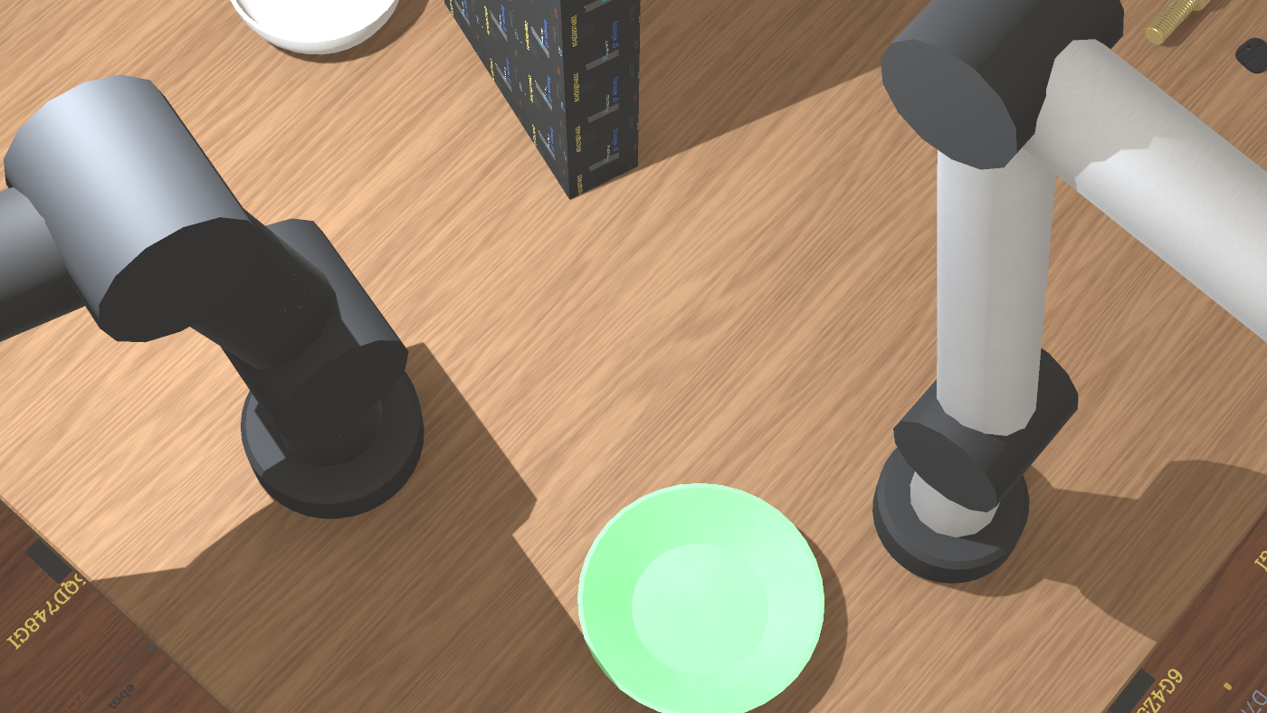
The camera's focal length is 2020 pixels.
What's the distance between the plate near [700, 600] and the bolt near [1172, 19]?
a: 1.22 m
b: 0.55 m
b
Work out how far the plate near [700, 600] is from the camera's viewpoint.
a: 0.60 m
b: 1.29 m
b
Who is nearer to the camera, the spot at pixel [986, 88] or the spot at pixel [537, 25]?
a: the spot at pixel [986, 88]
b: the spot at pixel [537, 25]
a
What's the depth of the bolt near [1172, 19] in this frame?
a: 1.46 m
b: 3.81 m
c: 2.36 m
a
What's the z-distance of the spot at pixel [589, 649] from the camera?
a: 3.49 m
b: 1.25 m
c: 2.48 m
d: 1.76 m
b
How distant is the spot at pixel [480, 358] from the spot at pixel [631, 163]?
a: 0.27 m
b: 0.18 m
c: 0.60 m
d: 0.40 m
b
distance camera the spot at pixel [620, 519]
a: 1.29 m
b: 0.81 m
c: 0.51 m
a
